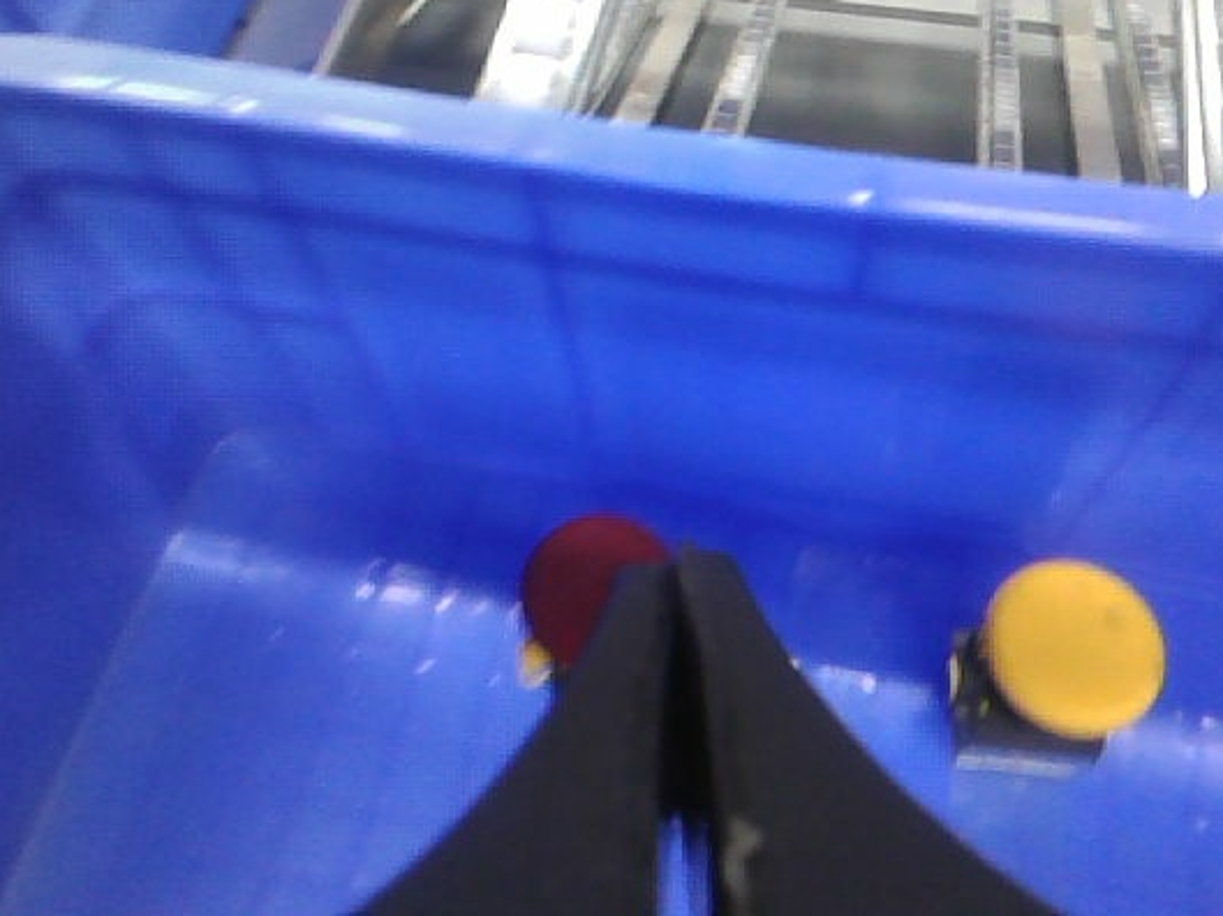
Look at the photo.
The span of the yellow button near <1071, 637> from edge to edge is 4 centimeters.
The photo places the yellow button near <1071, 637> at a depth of 25 centimeters.
